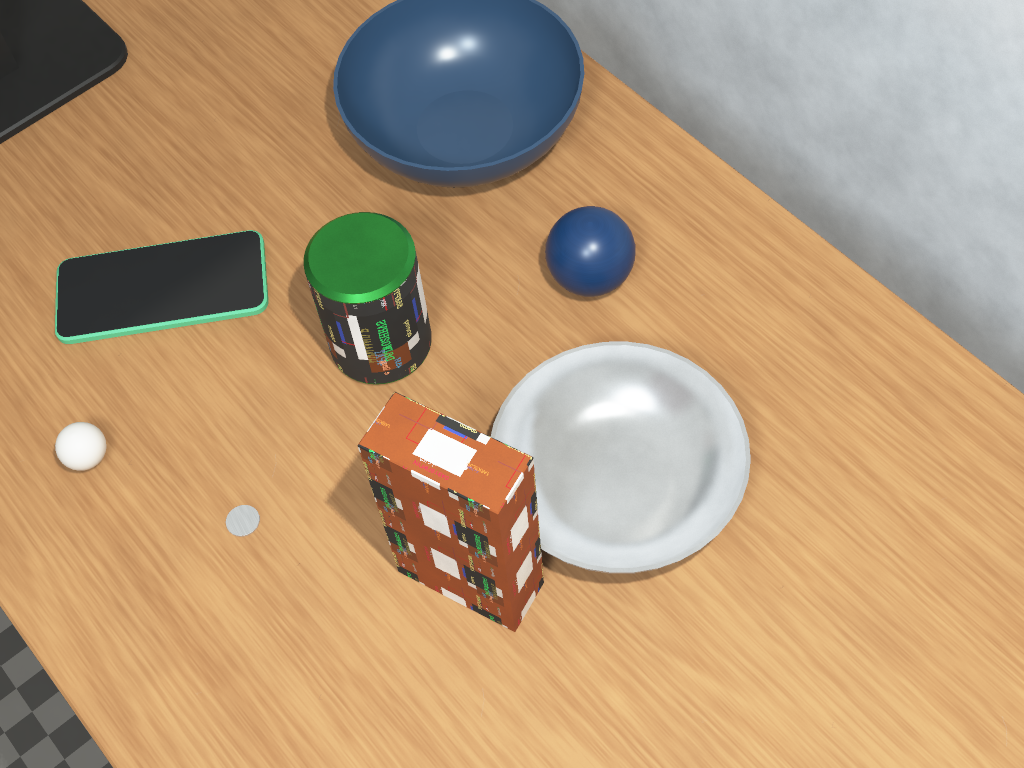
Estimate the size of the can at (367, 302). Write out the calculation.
Actual size ≈ 12.4 cm
Edge pixels: (350, 214), (384, 383)
Size in the image = √((384 − 350)² + (383 − 214)²) = 172 px
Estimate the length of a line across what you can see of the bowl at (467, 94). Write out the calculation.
Actual size ≈ 18.9 cm
Edge pixels: (334, 94), (580, 94)
Size in the image = 580 − 334 = 246 px
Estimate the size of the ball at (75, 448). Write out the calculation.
Actual size ≈ 3.3 cm
Edge pixels: (58, 457), (102, 435)
Size in the image = √((102 − 58)² + (457 − 435)²) = 49 px
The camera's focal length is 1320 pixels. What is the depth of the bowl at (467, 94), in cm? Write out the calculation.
Depth = focal length × actual size / size in the image = 1320 × 18.9 / 246 = 101.4 cm
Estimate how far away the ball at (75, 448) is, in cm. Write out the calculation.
Depth = focal length × actual size / size in the image = 1320 × 3.3 / 49 = 88.9 cm
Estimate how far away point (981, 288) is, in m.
1.218
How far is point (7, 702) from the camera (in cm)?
165.5
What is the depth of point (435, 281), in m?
0.982
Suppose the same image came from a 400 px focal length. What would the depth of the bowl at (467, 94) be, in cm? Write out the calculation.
Depth = focal length × actual size / size in the image = 400 × 18.9 / 246 = 30.7 cm
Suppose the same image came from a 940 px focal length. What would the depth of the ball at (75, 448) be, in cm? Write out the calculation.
Depth = focal length × actual size / size in the image = 940 × 3.3 / 49 = 63.3 cm
